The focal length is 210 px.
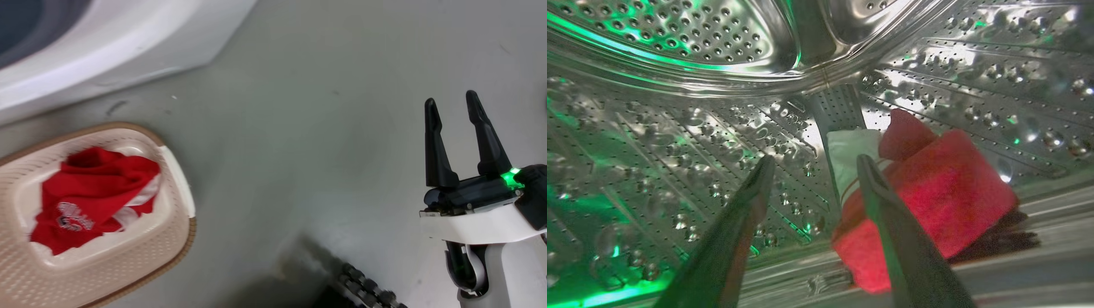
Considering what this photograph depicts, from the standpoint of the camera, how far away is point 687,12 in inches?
9.31

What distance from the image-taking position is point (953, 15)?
252 mm

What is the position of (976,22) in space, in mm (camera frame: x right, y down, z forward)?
(185, -148, 239)

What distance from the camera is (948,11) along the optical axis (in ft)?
0.832

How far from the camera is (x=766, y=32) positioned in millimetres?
270

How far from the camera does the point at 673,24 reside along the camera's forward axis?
0.235 metres

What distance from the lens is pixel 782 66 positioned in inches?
12.15

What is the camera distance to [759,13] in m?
0.253

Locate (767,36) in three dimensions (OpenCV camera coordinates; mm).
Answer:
(-68, -146, 276)

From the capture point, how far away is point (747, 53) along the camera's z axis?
0.942ft

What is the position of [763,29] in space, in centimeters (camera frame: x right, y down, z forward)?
(-7.0, -15.1, 26.7)

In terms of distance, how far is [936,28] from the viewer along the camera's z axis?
0.872ft
